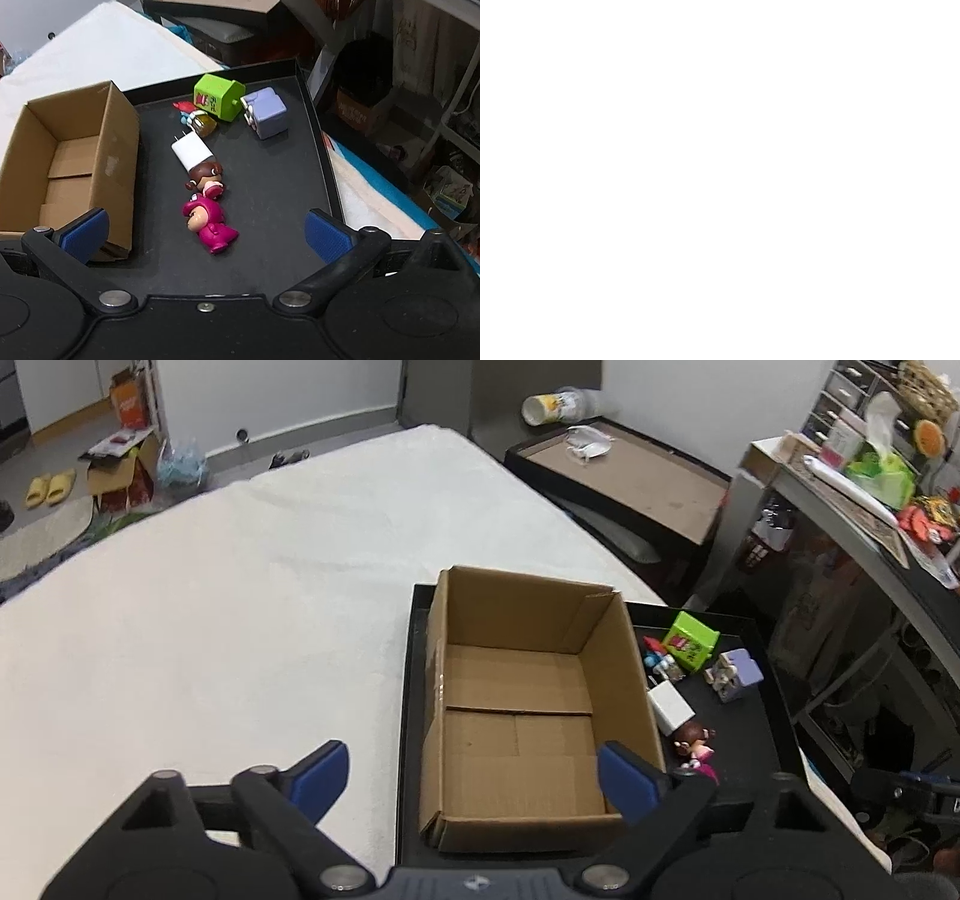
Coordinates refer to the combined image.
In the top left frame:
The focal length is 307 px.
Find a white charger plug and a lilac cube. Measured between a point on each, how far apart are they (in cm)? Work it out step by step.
White charger plug: pixel (189, 153), depth ≈ 35.9 cm
Lilac cube: pixel (265, 112), depth ≈ 33.9 cm
Offset across the image ≈ 9.8 cm
Depth offset = 35.9 - 33.9 = 2.0 cm
Distance = √(offset across the image² + depth offset²) = √(9.8² + 2.0²) = 10.0 cm
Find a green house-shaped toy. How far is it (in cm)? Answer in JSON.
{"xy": [218, 97], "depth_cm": 36.2}
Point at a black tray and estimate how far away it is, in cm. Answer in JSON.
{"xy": [271, 186], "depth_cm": 33.3}
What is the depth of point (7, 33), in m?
1.307
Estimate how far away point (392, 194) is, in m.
0.294
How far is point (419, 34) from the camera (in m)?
0.439
